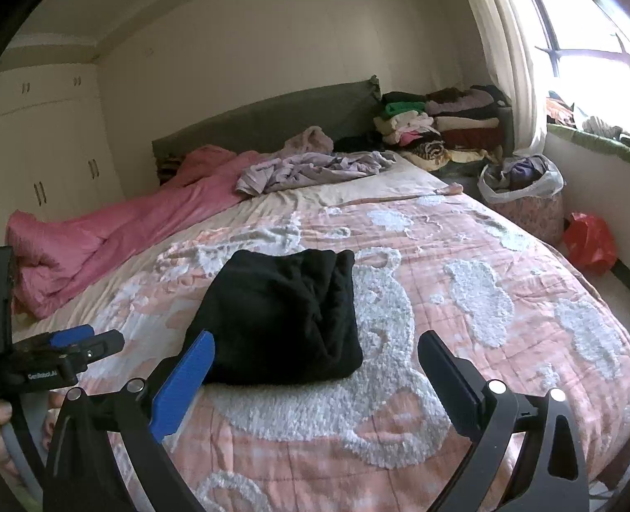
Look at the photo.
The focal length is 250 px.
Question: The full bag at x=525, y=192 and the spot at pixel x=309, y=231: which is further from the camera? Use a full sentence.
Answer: Comparing the spot at pixel x=309, y=231 and the full bag at x=525, y=192, the more distant object is the full bag at x=525, y=192.

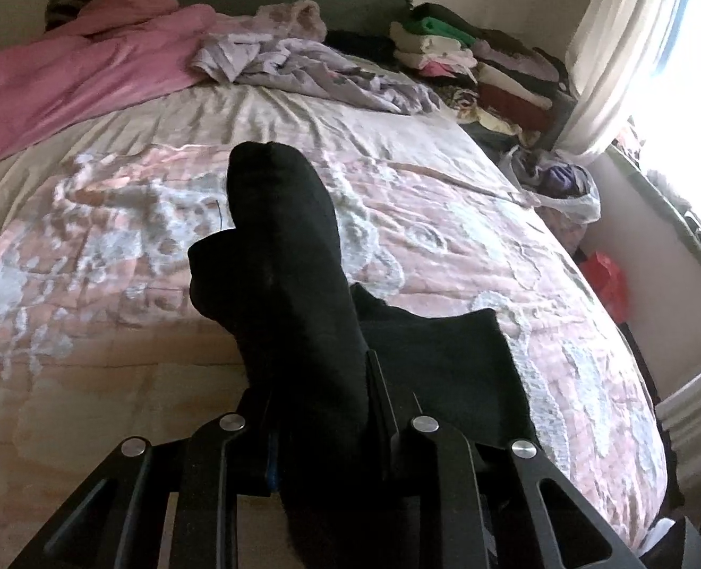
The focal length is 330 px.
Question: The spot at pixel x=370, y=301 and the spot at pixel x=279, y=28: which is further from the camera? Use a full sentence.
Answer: Comparing the spot at pixel x=279, y=28 and the spot at pixel x=370, y=301, the more distant object is the spot at pixel x=279, y=28.

